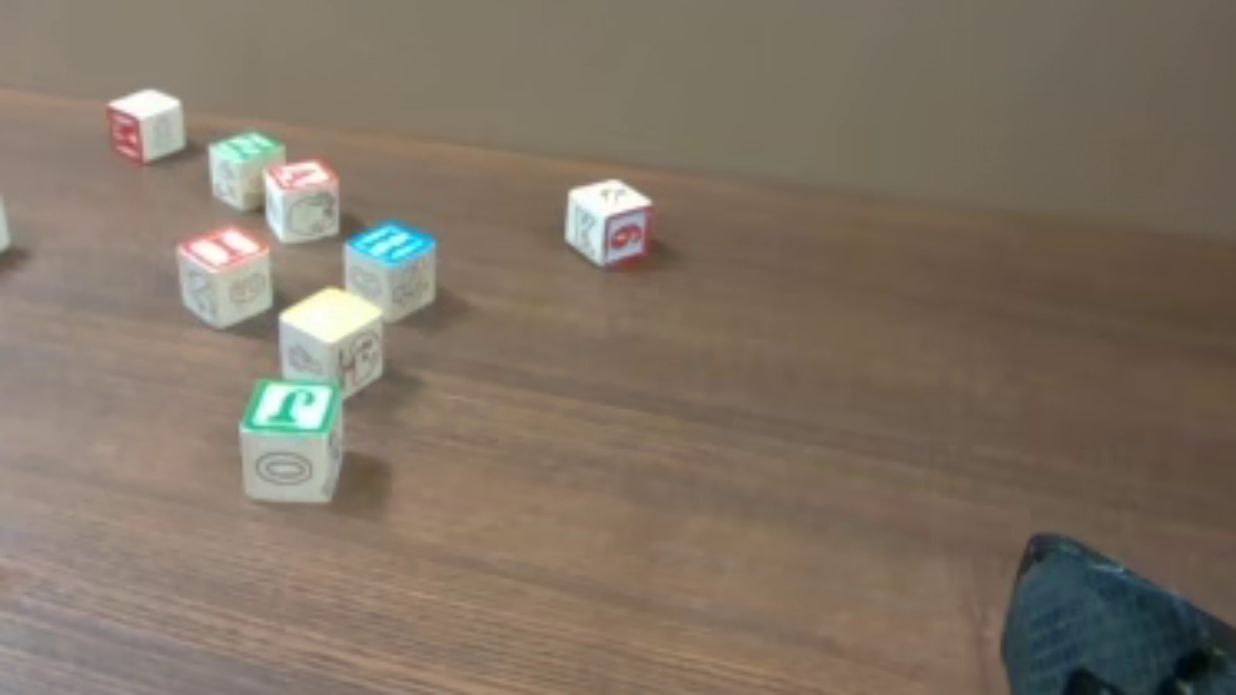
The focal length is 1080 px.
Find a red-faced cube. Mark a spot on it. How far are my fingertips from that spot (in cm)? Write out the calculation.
Where the fingertips would meet: at (485, 585), depth ≈ 9.5 cm
Red-faced cube: at (606, 207), depth ≈ 51.8 cm
Ahead = object depth - fingertip depth = 51.8 - 9.5 = 42.3 cm
Right of the fingertips ≈ 5.7 cm
Down from the fingertips ≈ -2.6 cm
Straight-line distance = √(ahead² + right² + down²) = √(42.3² + 5.7² + (-2.6)²) = 42.8 cm
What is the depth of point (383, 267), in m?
0.46
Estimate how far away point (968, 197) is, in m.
0.60
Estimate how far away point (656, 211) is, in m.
0.58
